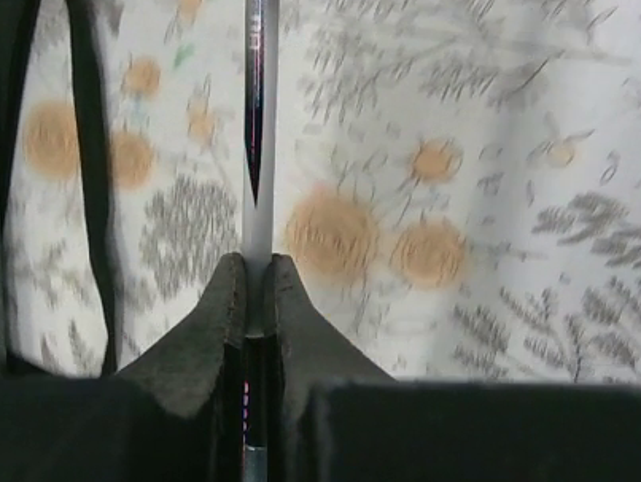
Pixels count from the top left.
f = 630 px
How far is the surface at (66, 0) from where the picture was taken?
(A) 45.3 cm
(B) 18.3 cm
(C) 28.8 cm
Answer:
C
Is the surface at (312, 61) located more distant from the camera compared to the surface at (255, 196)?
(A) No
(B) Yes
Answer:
B
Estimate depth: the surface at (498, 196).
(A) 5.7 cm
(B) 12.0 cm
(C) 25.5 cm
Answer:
C
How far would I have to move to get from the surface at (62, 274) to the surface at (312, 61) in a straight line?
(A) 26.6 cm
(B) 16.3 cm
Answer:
B
